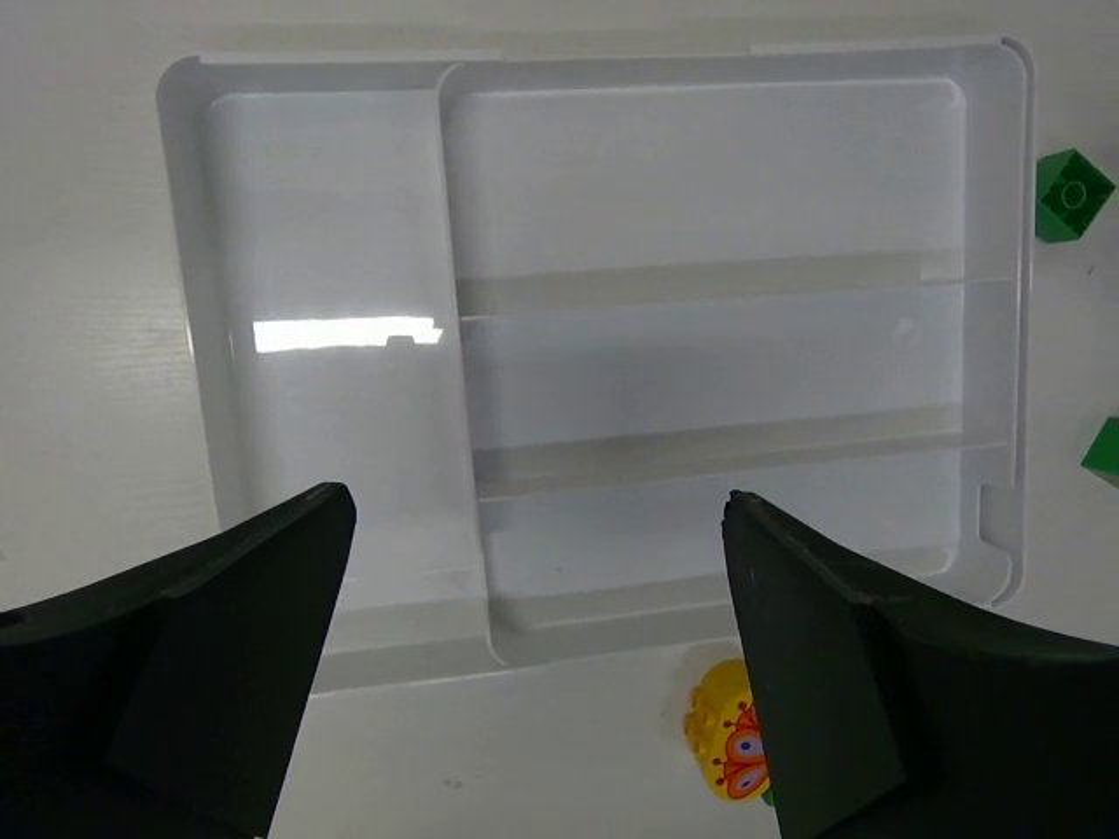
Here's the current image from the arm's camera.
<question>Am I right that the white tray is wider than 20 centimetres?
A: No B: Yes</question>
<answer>B</answer>
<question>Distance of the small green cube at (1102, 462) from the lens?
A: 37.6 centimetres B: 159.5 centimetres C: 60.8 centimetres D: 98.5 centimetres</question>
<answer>A</answer>
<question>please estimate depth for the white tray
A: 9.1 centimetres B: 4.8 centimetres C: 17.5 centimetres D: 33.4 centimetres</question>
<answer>D</answer>
